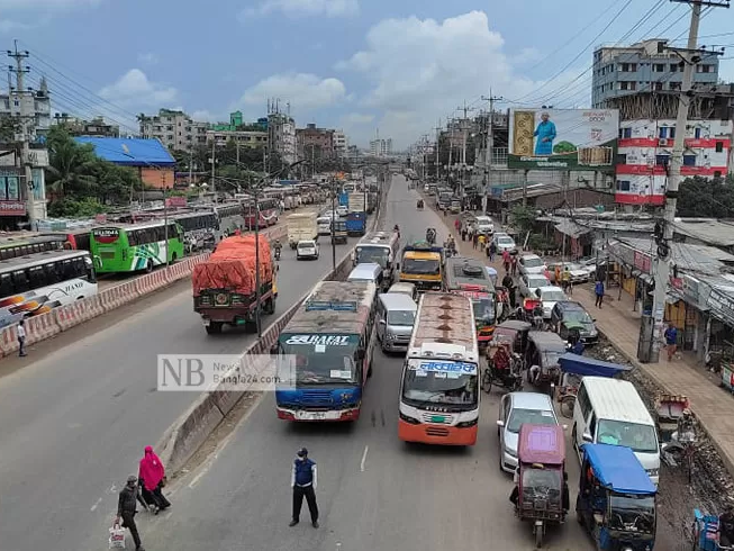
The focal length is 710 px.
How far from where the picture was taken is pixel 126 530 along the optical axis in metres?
10.8

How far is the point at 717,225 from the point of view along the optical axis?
3650cm

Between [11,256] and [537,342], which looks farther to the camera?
[11,256]

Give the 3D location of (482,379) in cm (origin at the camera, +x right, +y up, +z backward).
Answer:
(341, -306, -2094)

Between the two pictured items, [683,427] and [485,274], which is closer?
[683,427]

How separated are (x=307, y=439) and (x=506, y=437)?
14.1 feet

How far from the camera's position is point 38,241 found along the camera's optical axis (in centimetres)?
3174

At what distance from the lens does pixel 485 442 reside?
52.1 feet

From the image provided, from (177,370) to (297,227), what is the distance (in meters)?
34.3

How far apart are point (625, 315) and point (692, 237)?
5.30 metres

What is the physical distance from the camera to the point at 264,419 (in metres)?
16.9

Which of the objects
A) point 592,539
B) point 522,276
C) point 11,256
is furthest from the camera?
point 522,276

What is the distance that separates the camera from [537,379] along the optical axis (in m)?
20.4

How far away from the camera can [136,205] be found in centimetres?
6707

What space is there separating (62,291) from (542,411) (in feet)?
67.0

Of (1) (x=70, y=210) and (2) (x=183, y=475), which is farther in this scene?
(1) (x=70, y=210)

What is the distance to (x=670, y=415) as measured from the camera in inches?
642

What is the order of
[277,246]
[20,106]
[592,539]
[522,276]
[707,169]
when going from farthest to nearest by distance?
[707,169] → [20,106] → [277,246] → [522,276] → [592,539]

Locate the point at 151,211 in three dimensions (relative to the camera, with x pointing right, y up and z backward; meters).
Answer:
(-15.73, 4.63, -52.38)

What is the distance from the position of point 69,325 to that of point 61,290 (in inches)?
76.6

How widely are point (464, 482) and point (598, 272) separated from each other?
995 inches

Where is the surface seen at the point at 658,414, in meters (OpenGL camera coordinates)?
(6.78, -3.23, -16.51)

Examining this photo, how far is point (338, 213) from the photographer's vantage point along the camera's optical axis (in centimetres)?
6981
